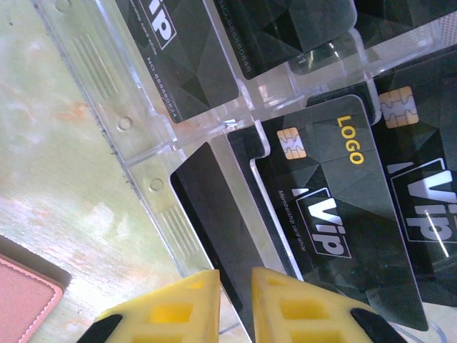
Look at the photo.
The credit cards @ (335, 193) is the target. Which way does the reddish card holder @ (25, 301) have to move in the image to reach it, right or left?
right
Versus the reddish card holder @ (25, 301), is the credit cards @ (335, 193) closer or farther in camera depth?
closer
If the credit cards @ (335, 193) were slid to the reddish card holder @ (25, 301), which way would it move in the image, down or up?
down
